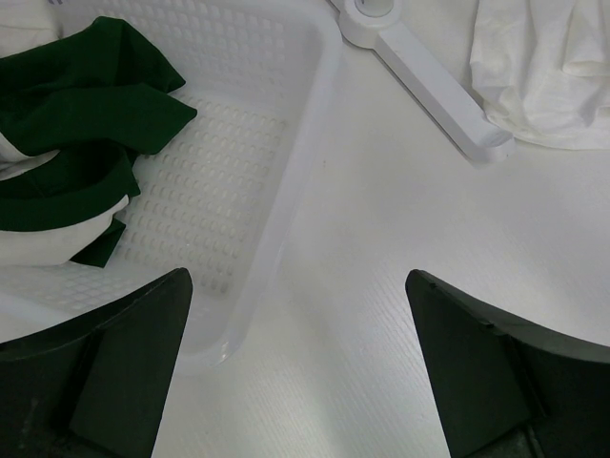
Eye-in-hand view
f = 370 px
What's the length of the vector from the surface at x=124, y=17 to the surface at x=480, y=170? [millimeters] 341 millimetres.
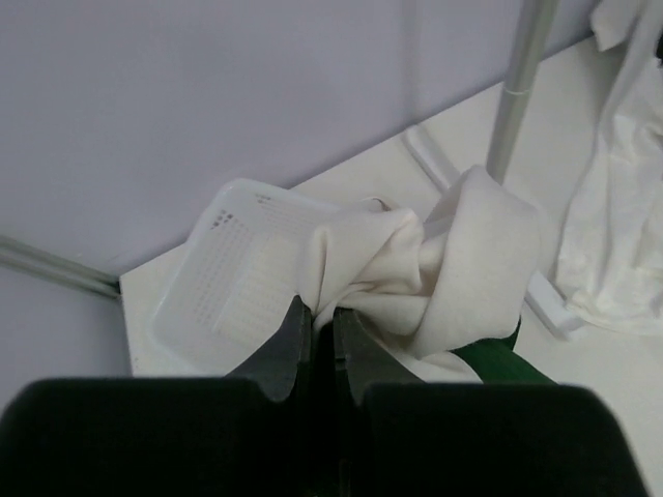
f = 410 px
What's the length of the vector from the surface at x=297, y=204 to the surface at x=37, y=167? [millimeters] 315 millimetres.
